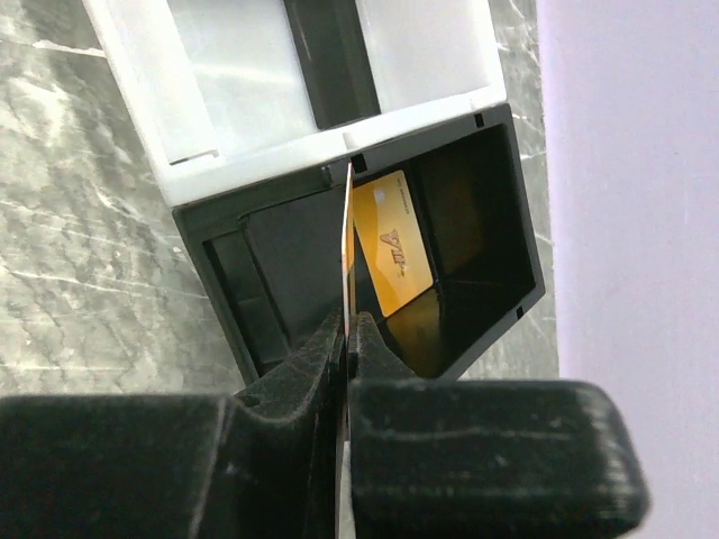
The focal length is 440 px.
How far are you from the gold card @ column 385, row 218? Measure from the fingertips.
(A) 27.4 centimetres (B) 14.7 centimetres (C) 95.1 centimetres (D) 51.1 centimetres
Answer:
B
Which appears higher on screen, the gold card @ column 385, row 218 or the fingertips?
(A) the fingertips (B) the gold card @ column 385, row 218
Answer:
B
